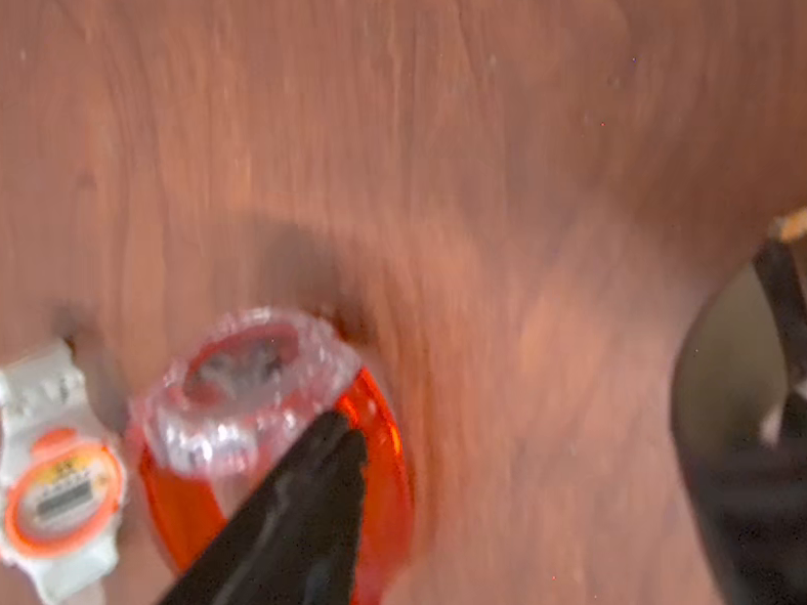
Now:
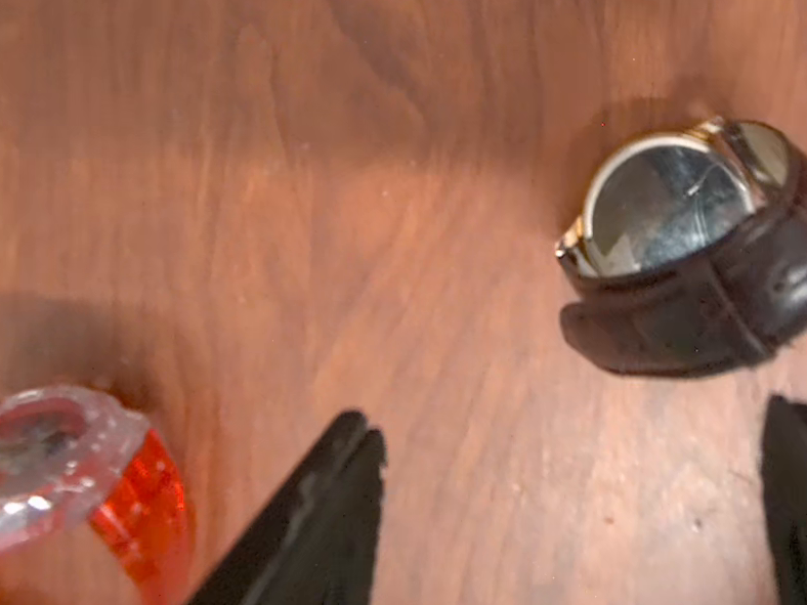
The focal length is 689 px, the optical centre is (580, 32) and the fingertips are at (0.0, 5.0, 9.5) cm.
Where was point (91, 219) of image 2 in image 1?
[304, 140]
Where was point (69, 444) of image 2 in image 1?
[277, 374]
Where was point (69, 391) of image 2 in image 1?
[293, 316]
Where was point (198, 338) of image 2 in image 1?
[404, 275]
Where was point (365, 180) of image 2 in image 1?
[560, 102]
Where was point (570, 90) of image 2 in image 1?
out of view
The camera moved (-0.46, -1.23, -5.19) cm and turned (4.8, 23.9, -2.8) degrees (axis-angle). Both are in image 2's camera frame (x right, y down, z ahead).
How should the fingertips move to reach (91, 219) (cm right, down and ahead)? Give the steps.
Match in image 1: (304, 140)
Lens distortion: small
With the camera's turn undone = (304, 140) rotated by (-4.8, -23.9, 2.8) degrees = (-148, 221)
Disparity in x = -148 - 91 = -239 px
Pixels from centre = -148 - 580 = -728 px
Depth = (focal length * move right - pixels from centre * move ahead) / disparity = (689 * (-0.46) - (-728) * (-5.19)) / (-239) = (-316.94 - 3778.32) / (-239) = -4095.26 / (-239) = 17.1 cm
Right of the camera: about -12.1 cm
Down from the camera: about 4.4 cm
Offset = (right, down, depth) - fingertips = (-12.1, 4.4, 17.1) - (0.0, 5.0, 9.5) = (-12.1, -0.6, 7.6) cm
Between the fingers? no
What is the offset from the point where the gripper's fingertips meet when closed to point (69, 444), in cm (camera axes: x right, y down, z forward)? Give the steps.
Match in image 1: (277, 374)
Lens distortion: small
With the camera's turn undone = (277, 374) rotated by (-4.8, -23.9, 2.8) degrees = (-244, 569)
Disparity in x = -244 - 69 = -313 px
Pixels from centre = -244 - 580 = -824 px
Depth = (focal length * move right - pixels from centre * move ahead) / disparity = (689 * (-0.46) - (-824) * (-5.19)) / (-313) = (-316.94 - 4276.56) / (-313) = -4593.5 / (-313) = 14.7 cm
Right of the camera: about -11.0 cm
Down from the camera: about 8.3 cm
Offset = (right, down, depth) - fingertips = (-11.0, 8.3, 14.7) - (0.0, 5.0, 9.5) = (-11.0, 3.3, 5.2) cm
Between the fingers? no
